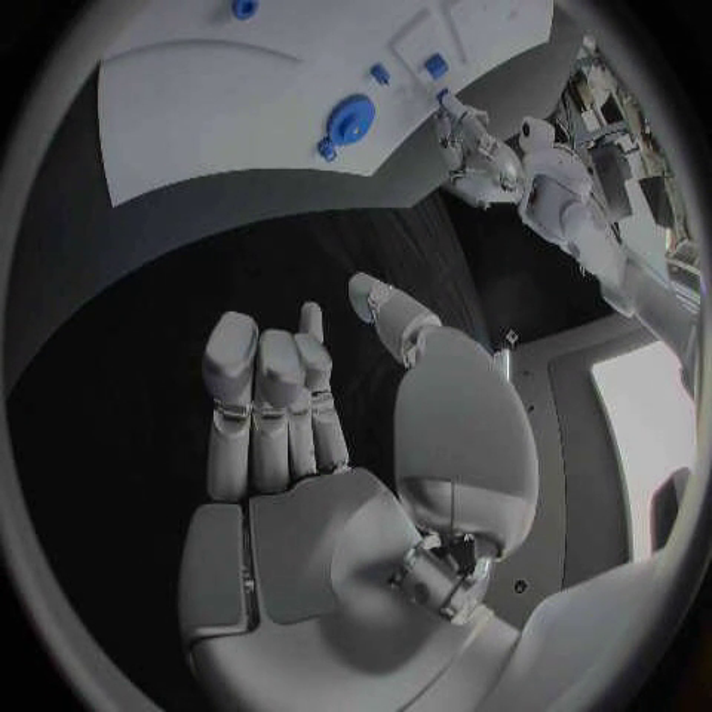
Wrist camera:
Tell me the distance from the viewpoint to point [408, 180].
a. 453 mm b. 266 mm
a
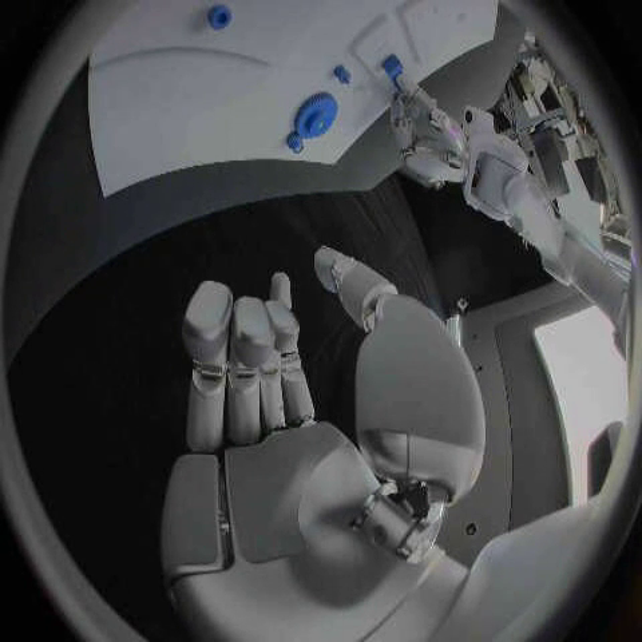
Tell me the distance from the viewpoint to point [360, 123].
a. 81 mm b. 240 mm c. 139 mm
b
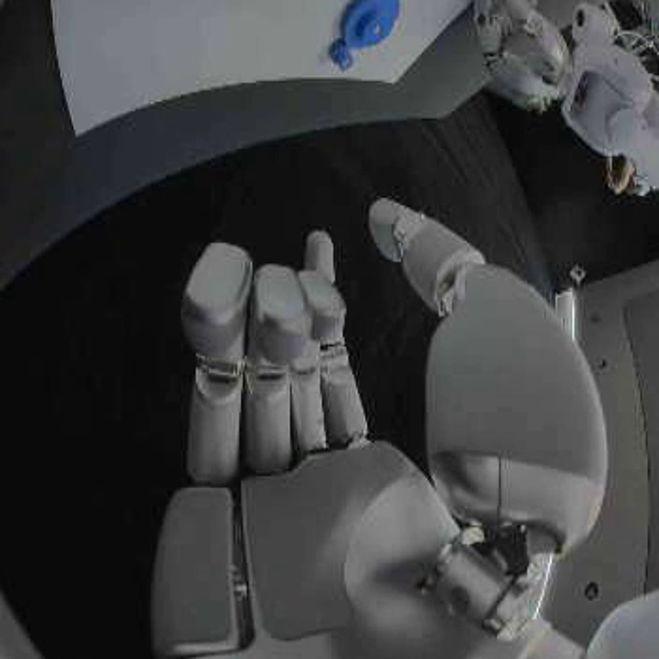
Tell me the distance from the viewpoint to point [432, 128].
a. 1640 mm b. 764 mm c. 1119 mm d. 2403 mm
c
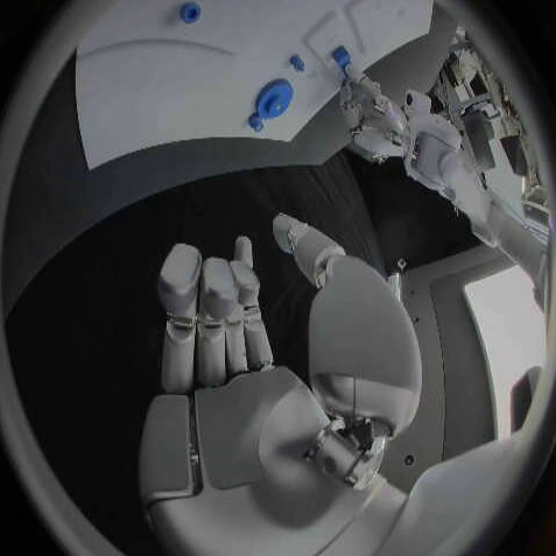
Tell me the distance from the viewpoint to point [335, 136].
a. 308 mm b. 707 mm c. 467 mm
c
